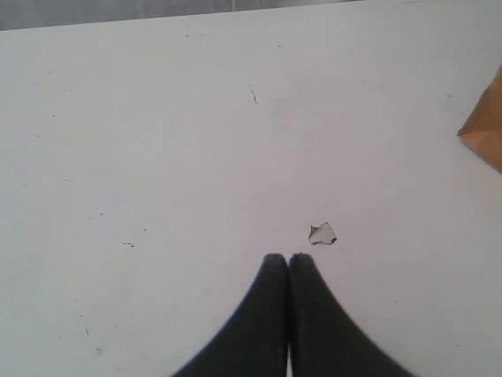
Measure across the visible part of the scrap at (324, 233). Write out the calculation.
Physical size ≈ 1.9 cm
Edges: (309, 233), (335, 233)
Size in pixels = 335 - 309 = 26 px
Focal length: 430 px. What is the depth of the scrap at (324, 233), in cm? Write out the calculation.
Distance = focal length * physical size / size in pixels = 430 * 1.9 / 26 = 31.4 cm
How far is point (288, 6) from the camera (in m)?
0.746
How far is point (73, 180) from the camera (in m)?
0.370
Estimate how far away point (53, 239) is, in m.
0.319
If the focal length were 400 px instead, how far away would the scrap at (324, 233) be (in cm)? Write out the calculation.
Distance = focal length * physical size / size in pixels = 400 * 1.9 / 26 = 29.2 cm
